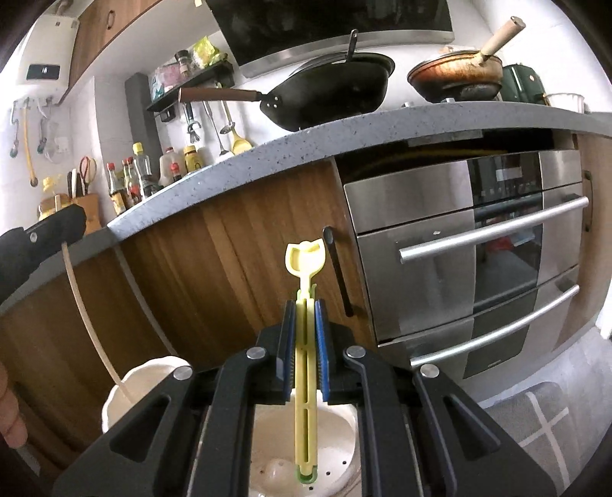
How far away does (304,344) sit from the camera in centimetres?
10.6

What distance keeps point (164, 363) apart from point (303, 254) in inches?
5.04

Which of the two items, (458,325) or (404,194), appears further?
(458,325)

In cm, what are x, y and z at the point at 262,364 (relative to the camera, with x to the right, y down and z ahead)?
(-1.4, 4.0, 7.5)

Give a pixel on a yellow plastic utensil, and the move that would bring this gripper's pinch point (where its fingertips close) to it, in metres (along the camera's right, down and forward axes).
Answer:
[306, 382], offset (0.000, 0.023, -0.035)

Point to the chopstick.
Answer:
(85, 317)

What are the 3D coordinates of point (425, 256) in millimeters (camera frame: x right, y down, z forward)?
(167, 8, 290)

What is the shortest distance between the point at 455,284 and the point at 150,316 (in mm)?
639

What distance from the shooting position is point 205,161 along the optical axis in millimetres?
871

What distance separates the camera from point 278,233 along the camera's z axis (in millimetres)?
351

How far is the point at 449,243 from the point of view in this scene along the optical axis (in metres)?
0.28

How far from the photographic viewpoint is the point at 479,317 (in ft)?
1.17

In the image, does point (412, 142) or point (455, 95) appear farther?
point (455, 95)

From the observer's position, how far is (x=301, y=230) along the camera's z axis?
0.34 meters

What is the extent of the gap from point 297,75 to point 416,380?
53.0 cm

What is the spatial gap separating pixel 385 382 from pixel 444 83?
672 millimetres

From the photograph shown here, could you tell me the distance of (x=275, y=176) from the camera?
1.055ft

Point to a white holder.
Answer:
(115,398)

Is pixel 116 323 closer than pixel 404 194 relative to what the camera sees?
No

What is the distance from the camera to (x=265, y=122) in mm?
810
